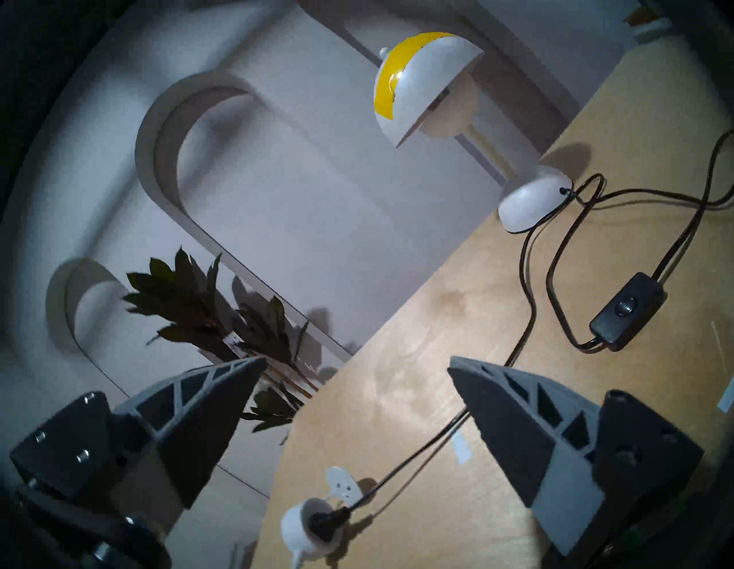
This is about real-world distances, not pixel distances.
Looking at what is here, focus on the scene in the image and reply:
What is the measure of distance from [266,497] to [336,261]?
1780mm

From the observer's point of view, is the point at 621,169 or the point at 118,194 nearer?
the point at 621,169

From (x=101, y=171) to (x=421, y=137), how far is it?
1784 millimetres

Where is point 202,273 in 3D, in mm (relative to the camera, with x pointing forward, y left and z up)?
(1406, 844, 49)

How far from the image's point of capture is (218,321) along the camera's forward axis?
1.340m

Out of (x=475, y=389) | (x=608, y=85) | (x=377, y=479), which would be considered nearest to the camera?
(x=475, y=389)

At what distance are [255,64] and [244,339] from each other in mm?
1416

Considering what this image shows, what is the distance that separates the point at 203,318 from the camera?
1.235 metres

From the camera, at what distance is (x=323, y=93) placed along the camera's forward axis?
4.402 feet

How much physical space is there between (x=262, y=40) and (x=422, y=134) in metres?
0.997

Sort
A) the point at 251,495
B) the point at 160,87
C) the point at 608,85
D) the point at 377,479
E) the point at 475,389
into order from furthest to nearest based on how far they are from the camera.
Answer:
the point at 251,495, the point at 160,87, the point at 608,85, the point at 377,479, the point at 475,389

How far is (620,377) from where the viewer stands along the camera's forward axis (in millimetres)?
154

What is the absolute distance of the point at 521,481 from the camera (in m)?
0.067

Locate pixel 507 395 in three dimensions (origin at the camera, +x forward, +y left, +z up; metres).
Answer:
(0.075, -0.041, -0.032)

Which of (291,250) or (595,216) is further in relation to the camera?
(291,250)

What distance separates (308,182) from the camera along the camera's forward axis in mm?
1563

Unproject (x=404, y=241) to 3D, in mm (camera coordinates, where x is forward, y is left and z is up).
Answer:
(1642, -250, 245)

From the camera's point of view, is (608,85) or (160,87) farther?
(160,87)

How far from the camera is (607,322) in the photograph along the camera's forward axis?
0.569ft

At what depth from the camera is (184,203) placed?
1539mm

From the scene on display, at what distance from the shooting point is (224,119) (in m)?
1.482

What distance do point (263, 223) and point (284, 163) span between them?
0.364 metres

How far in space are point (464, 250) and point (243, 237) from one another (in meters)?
1.410
